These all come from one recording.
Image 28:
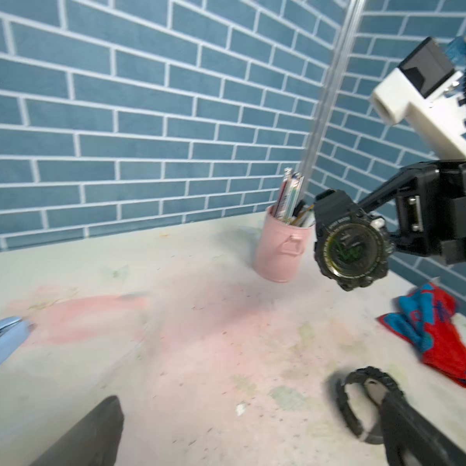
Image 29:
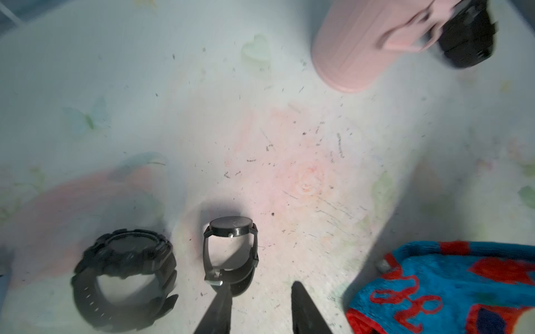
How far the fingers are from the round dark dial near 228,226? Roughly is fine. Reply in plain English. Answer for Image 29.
Approximately 7 cm.
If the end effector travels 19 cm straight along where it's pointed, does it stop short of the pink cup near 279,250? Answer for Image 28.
yes
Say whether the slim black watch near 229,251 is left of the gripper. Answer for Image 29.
yes
